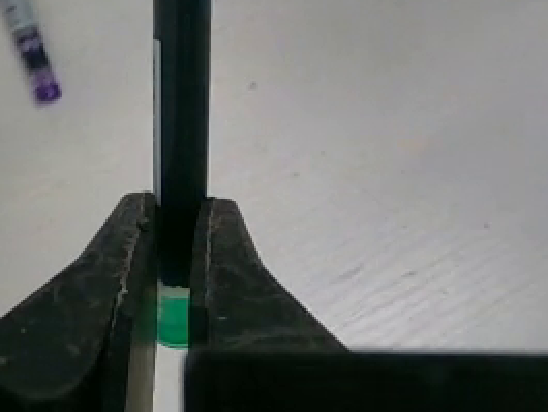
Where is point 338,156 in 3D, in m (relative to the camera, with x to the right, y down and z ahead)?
(0.025, -0.020, 0.325)

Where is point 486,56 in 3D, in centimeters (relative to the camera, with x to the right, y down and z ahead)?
(8.9, -6.3, 34.5)

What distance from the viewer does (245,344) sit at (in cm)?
8.3

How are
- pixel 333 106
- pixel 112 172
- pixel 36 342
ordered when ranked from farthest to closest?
pixel 333 106
pixel 112 172
pixel 36 342

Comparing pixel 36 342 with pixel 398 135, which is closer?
pixel 36 342

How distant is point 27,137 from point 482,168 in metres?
0.18

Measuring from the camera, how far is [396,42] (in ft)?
1.10

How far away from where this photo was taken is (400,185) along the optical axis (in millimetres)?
330

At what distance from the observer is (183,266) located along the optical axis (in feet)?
0.47

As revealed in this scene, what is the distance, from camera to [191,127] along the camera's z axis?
5.28 inches

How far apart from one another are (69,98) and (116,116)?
19 mm

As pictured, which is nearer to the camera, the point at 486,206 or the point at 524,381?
the point at 524,381

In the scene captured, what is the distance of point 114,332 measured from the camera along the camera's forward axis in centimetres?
8.6

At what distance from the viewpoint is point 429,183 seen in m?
0.33

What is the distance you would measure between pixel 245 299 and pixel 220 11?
9.38 inches

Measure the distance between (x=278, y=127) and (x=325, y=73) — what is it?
1.19 inches

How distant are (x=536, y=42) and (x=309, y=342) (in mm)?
300

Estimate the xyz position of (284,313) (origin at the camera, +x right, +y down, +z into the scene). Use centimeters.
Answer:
(0.1, 1.2, 9.3)

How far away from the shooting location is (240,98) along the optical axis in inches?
12.47

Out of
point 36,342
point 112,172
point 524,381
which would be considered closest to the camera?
point 524,381

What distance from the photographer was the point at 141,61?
30.8 cm
